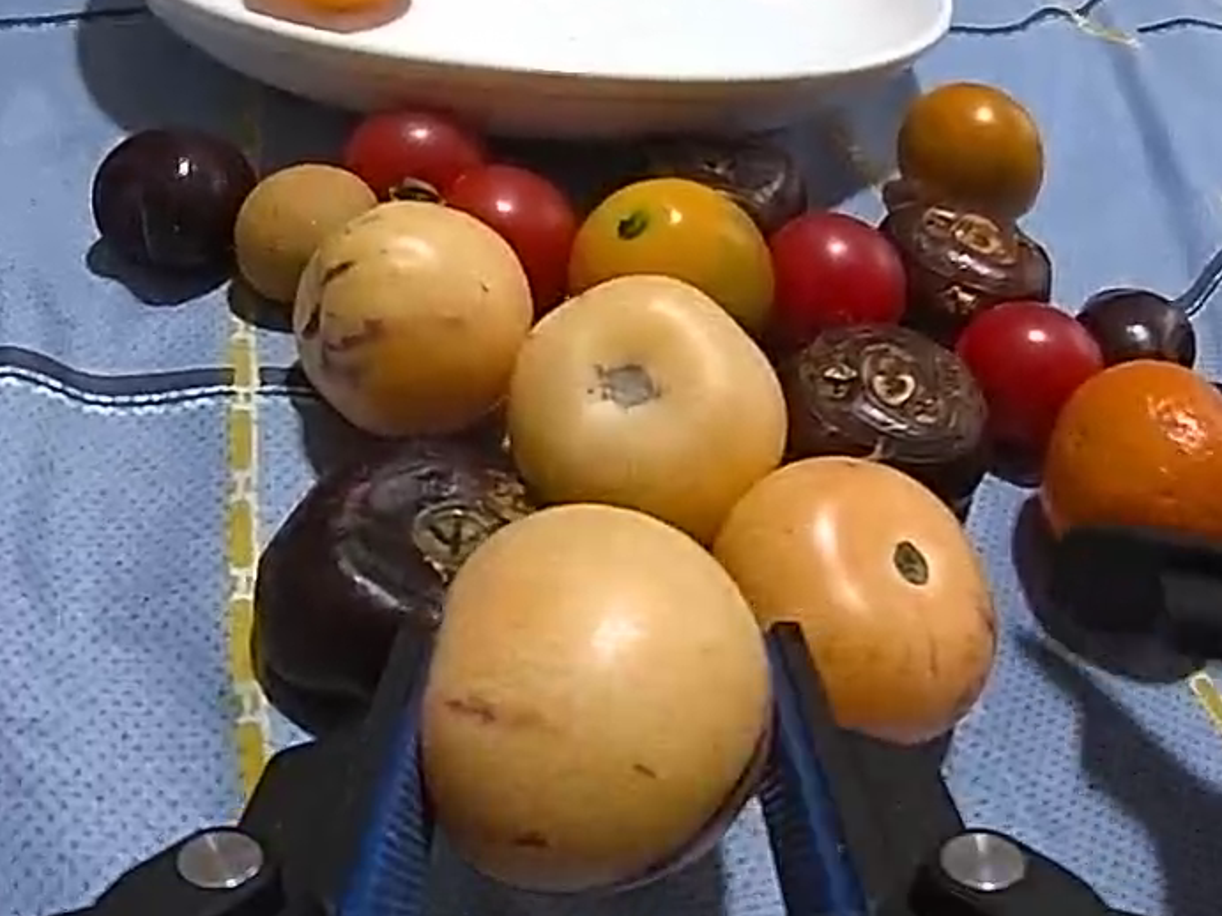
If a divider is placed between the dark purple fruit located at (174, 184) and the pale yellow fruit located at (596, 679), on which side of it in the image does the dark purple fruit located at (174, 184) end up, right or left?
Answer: left
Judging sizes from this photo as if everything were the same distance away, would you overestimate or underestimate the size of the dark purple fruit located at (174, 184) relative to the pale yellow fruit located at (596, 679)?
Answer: underestimate
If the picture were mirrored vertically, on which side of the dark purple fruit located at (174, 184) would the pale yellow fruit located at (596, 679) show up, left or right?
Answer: right
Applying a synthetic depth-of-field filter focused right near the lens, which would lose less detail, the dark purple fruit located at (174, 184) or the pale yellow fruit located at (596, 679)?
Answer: the pale yellow fruit
